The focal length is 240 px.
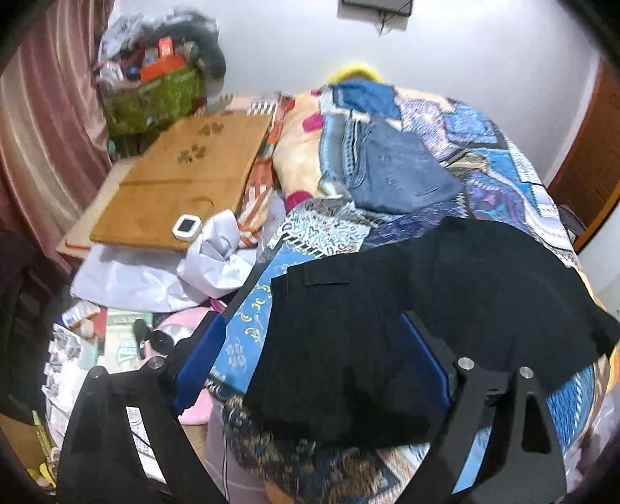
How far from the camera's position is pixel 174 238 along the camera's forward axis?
34.7 cm

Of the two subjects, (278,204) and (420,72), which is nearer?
(278,204)

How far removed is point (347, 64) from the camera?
112.6cm

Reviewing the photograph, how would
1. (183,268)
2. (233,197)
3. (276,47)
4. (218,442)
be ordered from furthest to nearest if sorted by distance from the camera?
1. (276,47)
2. (233,197)
3. (183,268)
4. (218,442)

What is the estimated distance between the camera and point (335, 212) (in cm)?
37.0

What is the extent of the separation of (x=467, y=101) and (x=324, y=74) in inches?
40.39

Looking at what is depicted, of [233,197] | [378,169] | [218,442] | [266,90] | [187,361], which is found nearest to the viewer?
[187,361]

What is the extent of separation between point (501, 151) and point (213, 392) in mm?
915

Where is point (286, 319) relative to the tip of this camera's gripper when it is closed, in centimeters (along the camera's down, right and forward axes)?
(3.6, -2.4, 10.3)

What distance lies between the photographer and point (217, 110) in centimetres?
72.8

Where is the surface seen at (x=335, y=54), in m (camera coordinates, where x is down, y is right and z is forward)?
(-1.184, 0.151, 1.078)

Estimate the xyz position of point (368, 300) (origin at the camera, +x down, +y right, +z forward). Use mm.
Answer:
(50, 58, 231)

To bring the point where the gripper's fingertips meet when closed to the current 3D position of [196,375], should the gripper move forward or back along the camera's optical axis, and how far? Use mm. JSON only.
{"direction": "back", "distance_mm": 56}

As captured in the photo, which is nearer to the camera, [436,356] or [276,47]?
[436,356]

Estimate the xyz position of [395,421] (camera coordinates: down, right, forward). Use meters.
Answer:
(0.128, 0.063, 0.136)

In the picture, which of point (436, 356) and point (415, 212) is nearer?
point (436, 356)

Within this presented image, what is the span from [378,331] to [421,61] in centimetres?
163.2

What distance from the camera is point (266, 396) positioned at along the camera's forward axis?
171mm

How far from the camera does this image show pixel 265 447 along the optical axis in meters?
0.144

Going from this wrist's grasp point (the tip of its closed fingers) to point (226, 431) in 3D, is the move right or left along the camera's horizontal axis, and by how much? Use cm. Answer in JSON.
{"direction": "left", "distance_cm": 7.7}

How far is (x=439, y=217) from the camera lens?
1.080 ft

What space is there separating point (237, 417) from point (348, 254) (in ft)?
0.692

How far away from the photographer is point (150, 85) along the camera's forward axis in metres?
0.803

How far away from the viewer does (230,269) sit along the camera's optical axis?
34.2cm

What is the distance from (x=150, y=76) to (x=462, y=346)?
4.892 feet

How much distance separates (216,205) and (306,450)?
0.386 metres

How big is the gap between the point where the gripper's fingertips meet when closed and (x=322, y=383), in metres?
0.090
